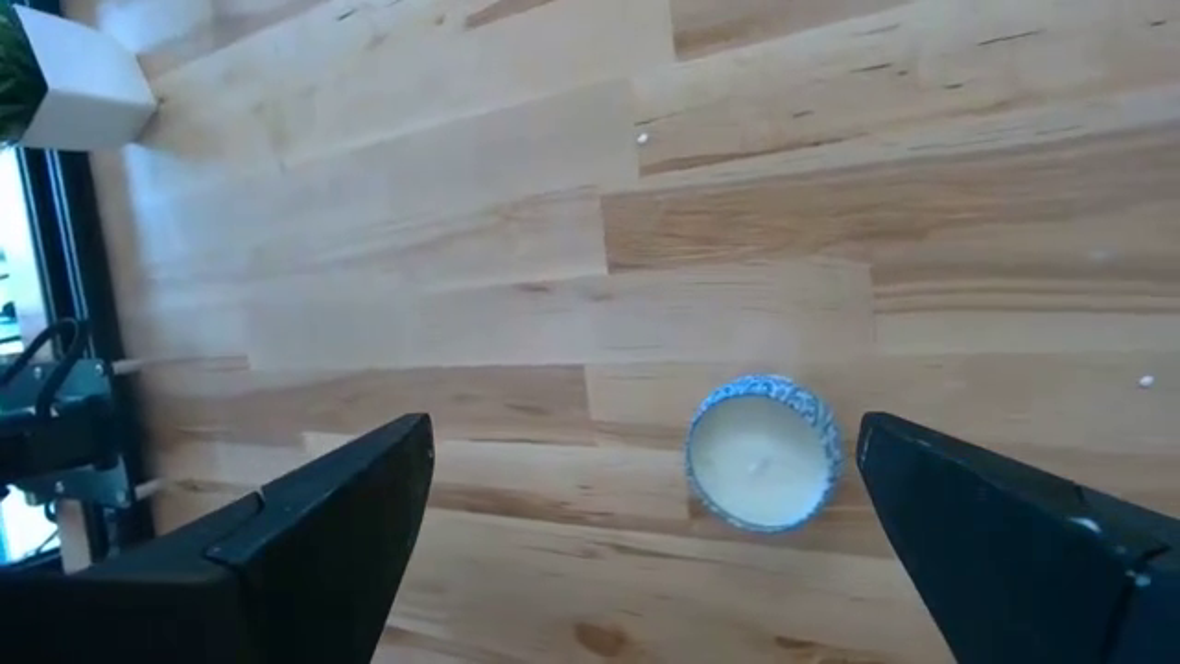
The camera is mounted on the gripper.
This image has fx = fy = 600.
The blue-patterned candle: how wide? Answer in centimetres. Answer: Around 6 centimeters, I'd say.
